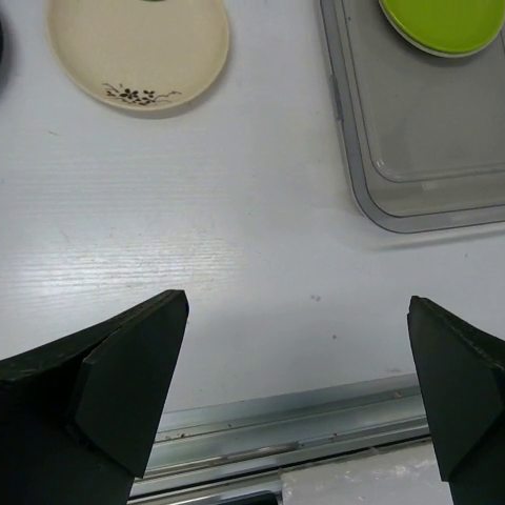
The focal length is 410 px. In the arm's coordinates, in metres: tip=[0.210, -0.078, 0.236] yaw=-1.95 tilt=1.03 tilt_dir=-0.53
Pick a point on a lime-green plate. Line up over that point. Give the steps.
Lime-green plate: at (450, 28)
Going straight down, the gripper lands at: (245, 307)
Gap right in the image ≈ 0.199 m
Gap up in the image ≈ 0.286 m
Image right, in the arm's axes = (cos(yaw), sin(yaw)) = (cos(-1.95), sin(-1.95)) = (-0.370, -0.929)
Image up, in the arm's axes = (-sin(yaw), cos(yaw)) = (0.929, -0.370)
Move = gap right · image right + gap up · image up = 0.199 · (-0.370, -0.929) + 0.286 · (0.929, -0.370) = (0.192, -0.291) m
Target = tip + move = (0.210, -0.078) + (0.192, -0.291) = (0.402, -0.369) m
Distance to move = √(0.192² + (-0.291)²) = 0.349 m
Lined up before the move (within 0.02 m)? 0.349 ≥ 0.02, so no
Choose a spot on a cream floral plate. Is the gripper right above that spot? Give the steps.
Cream floral plate: at (139, 55)
Going straight down, the gripper lands at: (245, 307)
Gap right in the image ≈ -0.101 m
Gap up in the image ≈ 0.223 m
Image right, in the arm's axes = (cos(yaw), sin(yaw)) = (cos(-1.95), sin(-1.95)) = (-0.370, -0.929)
Image up, in the arm's axes = (-sin(yaw), cos(yaw)) = (0.929, -0.370)
Move = gap right · image right + gap up · image up = -0.101 · (-0.370, -0.929) + 0.223 · (0.929, -0.370) = (0.245, 0.011) m
Target = tip + move = (0.210, -0.078) + (0.245, 0.011) = (0.455, -0.067) m
Distance to move = √(0.245² + 0.011²) = 0.245 m
Lined up (within 0.02 m)? 0.245 ≥ 0.02, so no
